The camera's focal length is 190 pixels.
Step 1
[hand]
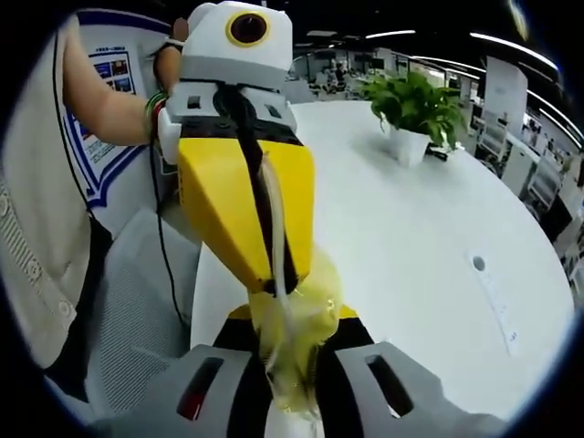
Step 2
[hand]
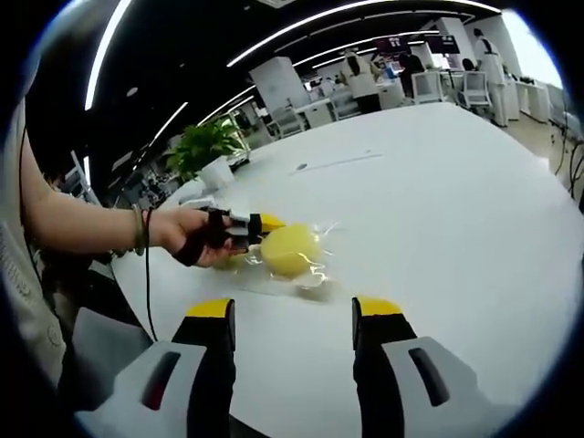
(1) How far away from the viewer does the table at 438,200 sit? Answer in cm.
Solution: 24.1
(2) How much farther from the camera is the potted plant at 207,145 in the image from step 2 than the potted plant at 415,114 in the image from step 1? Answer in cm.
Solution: 30.9
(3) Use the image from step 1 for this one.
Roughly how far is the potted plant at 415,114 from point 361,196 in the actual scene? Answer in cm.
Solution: 30.5
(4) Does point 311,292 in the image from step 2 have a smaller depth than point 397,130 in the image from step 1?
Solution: Yes.
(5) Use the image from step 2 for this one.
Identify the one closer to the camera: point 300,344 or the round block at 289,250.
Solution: point 300,344
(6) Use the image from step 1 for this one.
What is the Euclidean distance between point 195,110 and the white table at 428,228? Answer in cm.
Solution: 47.7
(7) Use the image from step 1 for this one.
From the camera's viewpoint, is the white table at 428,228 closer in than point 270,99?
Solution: No.
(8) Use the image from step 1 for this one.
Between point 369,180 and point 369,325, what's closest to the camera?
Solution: point 369,325
